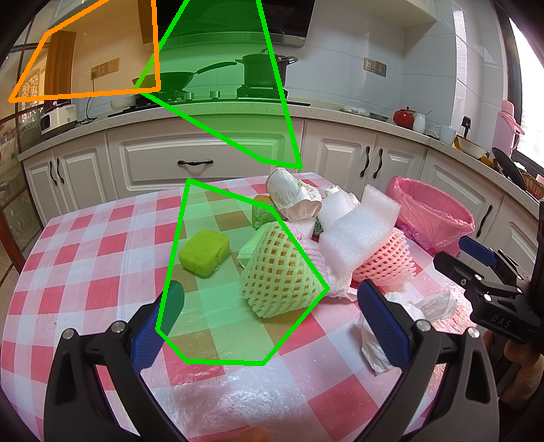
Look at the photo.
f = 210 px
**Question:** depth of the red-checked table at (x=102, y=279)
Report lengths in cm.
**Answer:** 22.6 cm

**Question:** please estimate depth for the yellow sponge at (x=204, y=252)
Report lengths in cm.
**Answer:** 25.9 cm

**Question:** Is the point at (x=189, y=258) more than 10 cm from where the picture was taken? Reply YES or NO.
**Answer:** YES

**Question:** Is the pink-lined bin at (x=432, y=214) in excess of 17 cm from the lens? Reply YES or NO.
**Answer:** YES

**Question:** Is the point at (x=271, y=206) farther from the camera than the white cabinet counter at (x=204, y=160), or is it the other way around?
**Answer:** the white cabinet counter at (x=204, y=160)

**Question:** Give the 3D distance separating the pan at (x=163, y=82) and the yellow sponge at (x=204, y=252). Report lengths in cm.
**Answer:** 83.8 cm

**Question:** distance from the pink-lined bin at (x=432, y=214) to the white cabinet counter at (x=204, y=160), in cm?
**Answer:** 68.6 cm

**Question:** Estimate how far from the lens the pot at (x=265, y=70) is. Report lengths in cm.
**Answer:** 70.4 cm

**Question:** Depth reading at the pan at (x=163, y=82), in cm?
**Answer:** 65.4 cm

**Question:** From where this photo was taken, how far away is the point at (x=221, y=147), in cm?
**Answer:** 66.4 cm

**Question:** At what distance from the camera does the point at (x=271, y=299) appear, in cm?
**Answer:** 19.1 cm

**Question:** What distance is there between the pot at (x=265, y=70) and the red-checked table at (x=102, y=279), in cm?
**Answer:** 89.4 cm

